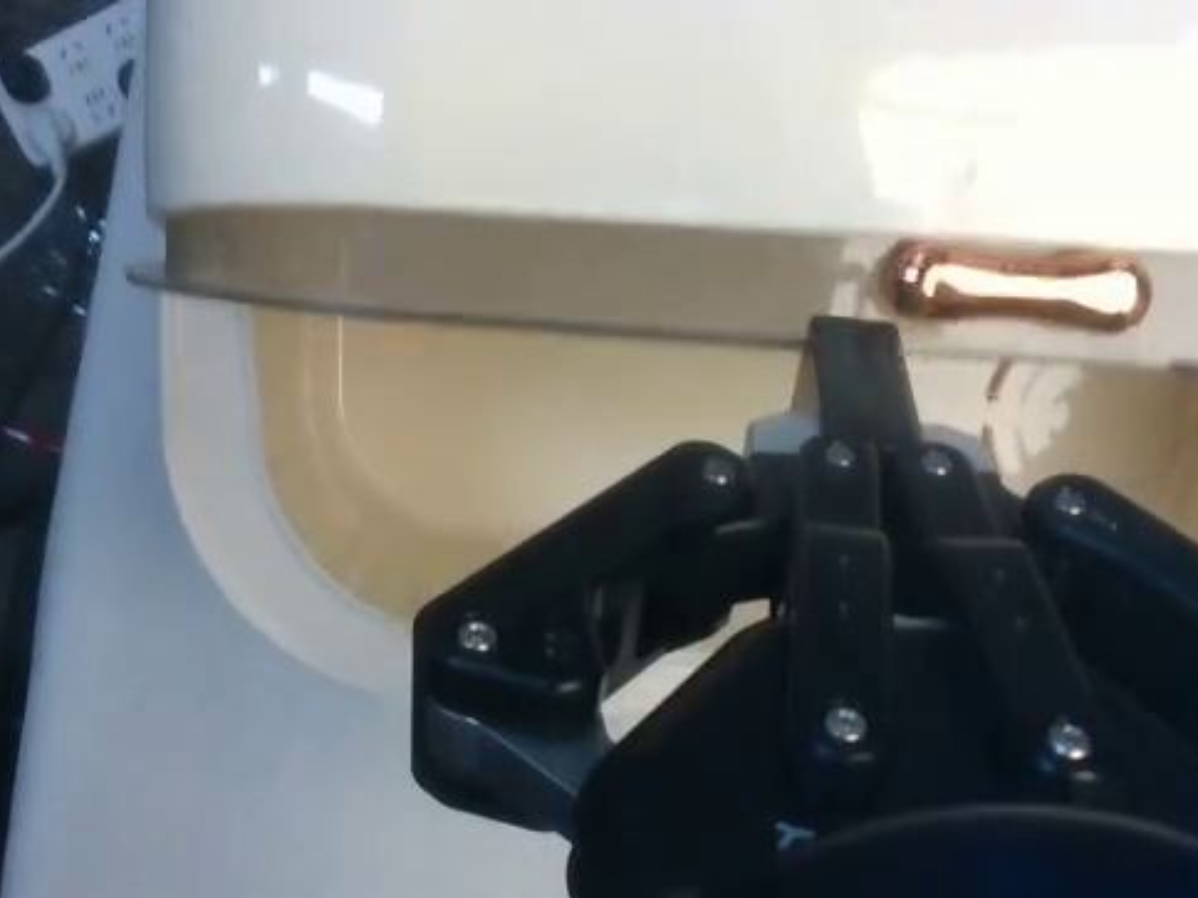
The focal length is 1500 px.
The real-world width of the copper handle is close to 0.011 metres.
The estimated length of the copper handle is 0.045 metres.
